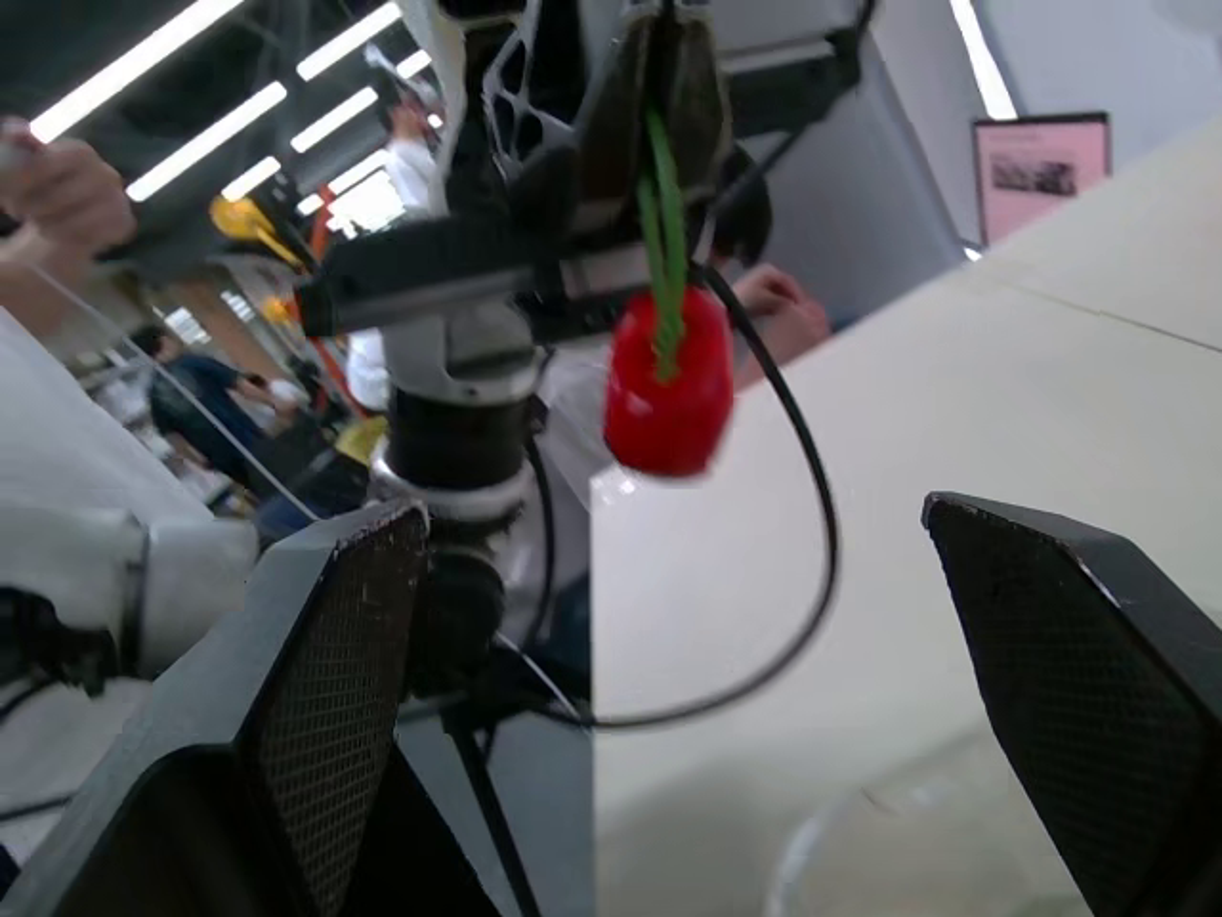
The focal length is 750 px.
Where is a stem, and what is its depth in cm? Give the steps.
Location: (673, 214)
Edges: (649, 103), (677, 358)
Apparent size = √((677 - 649)² + (358 - 103)²) = 257 px
Actual size ≈ 3.3 cm
Depth = focal length × actual size / apparent size = 750 × 3.3 / 257 = 9.6 cm
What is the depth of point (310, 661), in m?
0.066
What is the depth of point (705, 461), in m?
0.113
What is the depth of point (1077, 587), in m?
0.070
